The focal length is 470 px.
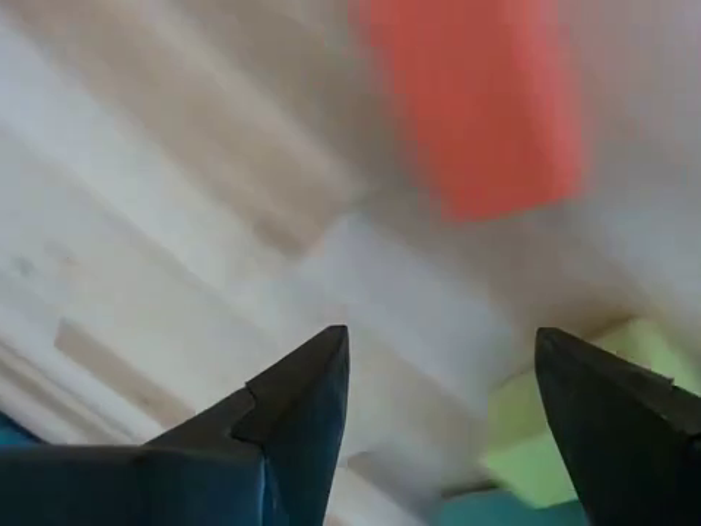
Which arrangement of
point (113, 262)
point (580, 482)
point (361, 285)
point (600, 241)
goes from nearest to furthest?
point (580, 482)
point (600, 241)
point (361, 285)
point (113, 262)

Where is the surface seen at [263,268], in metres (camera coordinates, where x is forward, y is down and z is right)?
(0.178, 0.002, -0.031)

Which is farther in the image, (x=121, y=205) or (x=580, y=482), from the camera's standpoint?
(x=121, y=205)

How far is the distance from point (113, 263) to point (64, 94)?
7.4 centimetres

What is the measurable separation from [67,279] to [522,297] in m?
0.211

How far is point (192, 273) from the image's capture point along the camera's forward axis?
19.8 cm

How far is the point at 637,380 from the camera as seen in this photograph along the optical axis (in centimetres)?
7.1

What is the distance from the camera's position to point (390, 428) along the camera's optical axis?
20.3 cm

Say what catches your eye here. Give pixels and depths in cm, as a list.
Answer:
- green block [523,433]: 13.1 cm
- red block [475,101]: 8.5 cm

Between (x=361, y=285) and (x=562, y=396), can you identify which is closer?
(x=562, y=396)

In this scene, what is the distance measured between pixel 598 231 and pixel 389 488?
0.560ft

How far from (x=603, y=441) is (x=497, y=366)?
8.8cm

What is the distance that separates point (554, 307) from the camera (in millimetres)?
137

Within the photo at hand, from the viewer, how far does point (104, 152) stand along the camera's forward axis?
179 mm

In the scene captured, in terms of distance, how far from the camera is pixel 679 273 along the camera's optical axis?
115 mm

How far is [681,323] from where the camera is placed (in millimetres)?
122

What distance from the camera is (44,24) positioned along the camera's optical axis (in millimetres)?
157

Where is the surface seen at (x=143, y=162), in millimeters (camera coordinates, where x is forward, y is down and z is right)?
(173, -35, -72)
